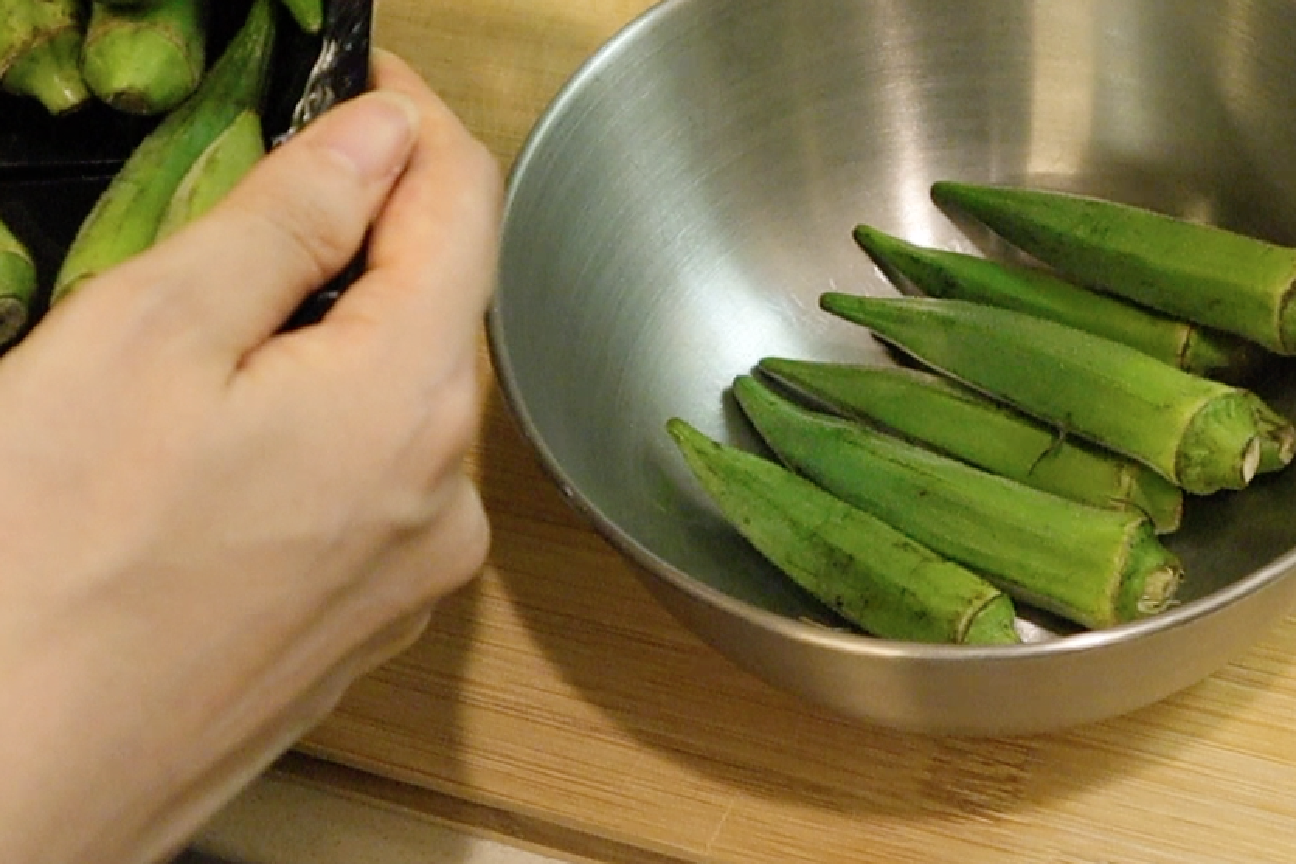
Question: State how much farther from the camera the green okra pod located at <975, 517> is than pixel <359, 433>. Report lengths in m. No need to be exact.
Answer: 0.10 m.

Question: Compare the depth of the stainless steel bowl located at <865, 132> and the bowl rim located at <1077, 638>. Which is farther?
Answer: The stainless steel bowl.

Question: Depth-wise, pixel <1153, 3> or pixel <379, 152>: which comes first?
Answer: Pixel <379, 152>.

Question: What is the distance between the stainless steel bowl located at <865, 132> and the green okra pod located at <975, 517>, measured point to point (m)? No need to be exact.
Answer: 0.12 m.

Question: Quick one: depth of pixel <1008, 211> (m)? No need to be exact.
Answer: 0.63 m.

